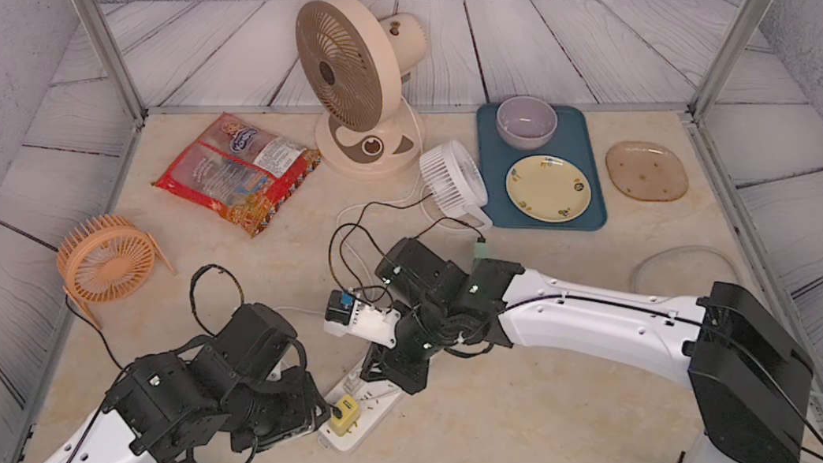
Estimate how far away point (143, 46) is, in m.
1.155
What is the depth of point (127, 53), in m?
1.160
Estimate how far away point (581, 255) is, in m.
1.017
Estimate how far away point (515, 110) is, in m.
1.157
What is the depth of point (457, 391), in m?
0.864
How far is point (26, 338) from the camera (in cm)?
89.8
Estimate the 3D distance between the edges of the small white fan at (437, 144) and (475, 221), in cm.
14.7
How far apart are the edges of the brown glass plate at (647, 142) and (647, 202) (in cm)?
12.2
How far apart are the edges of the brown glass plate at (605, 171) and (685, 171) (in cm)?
14.6
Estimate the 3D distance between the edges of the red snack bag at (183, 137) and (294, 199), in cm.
25.2
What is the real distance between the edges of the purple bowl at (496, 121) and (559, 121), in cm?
11.9
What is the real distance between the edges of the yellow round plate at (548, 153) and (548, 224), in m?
0.154
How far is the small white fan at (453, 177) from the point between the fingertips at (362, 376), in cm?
34.5
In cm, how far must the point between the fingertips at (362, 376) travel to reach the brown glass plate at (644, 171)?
67.7
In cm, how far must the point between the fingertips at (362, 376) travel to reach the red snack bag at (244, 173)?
44.7
